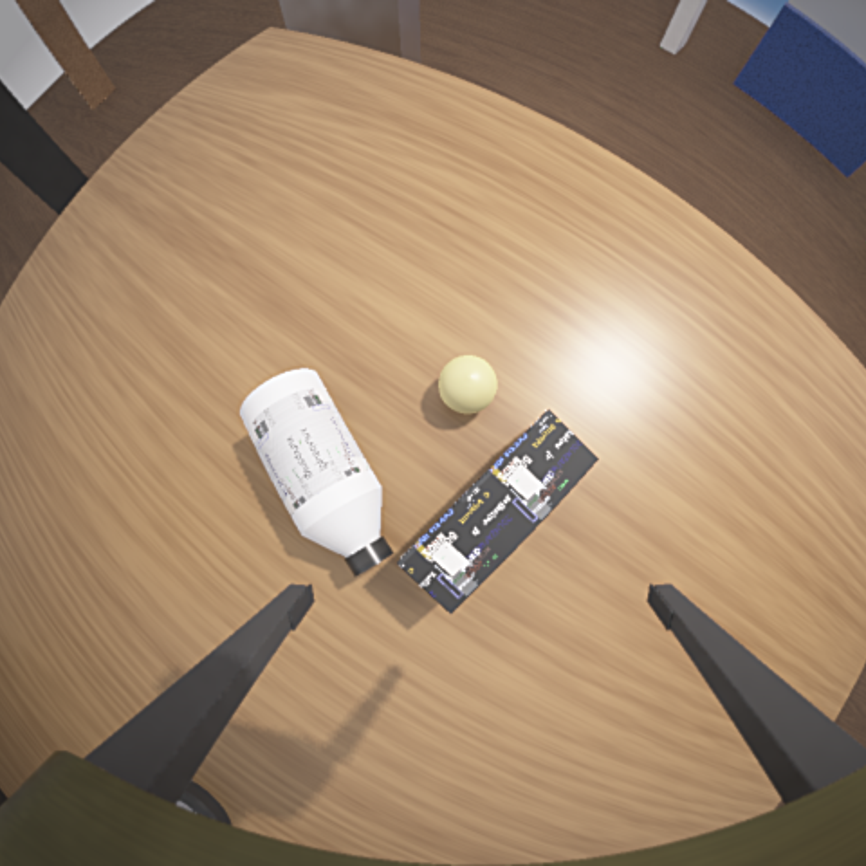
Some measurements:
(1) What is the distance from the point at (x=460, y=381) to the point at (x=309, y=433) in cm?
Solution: Approx. 10cm
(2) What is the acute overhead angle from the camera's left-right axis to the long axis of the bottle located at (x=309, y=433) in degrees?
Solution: Approx. 58 degrees
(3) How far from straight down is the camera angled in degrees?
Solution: Approx. 9 degrees
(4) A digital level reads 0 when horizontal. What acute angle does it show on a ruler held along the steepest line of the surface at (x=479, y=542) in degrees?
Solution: Approx. 0 degrees
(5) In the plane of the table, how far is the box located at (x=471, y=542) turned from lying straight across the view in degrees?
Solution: Approx. 45 degrees
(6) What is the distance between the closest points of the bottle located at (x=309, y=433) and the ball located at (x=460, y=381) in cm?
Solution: Approx. 6cm
